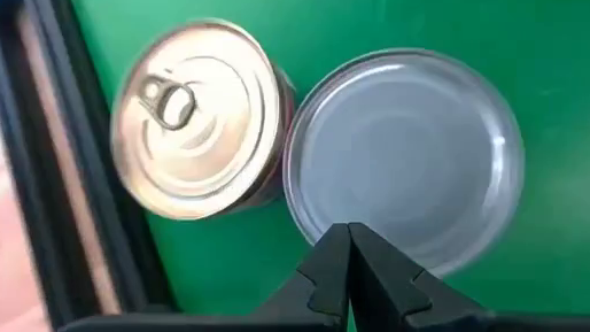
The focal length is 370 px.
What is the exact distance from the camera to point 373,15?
16.4 centimetres

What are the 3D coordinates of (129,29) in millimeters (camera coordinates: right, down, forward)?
(-98, -80, 226)

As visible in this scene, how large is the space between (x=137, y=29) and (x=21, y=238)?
146 millimetres

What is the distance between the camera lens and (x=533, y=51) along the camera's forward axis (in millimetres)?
136

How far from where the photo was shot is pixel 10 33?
25.6 cm

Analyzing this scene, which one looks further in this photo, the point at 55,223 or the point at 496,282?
the point at 55,223

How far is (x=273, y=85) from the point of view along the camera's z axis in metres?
0.13

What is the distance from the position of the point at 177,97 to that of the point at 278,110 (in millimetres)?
43

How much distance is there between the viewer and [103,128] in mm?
215

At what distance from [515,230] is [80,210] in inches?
8.81

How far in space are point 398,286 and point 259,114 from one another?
83 mm

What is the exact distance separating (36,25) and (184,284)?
183 mm

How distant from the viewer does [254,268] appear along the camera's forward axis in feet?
0.58

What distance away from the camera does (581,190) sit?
0.13 meters

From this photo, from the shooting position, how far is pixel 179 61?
14.8 cm

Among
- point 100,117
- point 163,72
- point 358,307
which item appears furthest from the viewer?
point 100,117

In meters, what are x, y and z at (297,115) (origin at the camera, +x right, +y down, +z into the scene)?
(0.001, -0.018, 0.131)

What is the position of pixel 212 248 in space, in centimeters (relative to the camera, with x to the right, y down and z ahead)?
(-4.0, 4.1, 18.6)

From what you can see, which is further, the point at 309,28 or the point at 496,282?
the point at 309,28

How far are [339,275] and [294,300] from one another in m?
0.01

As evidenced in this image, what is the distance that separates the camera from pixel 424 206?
0.366ft

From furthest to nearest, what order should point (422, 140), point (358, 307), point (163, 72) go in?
point (163, 72)
point (422, 140)
point (358, 307)

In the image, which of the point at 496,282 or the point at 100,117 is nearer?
the point at 496,282
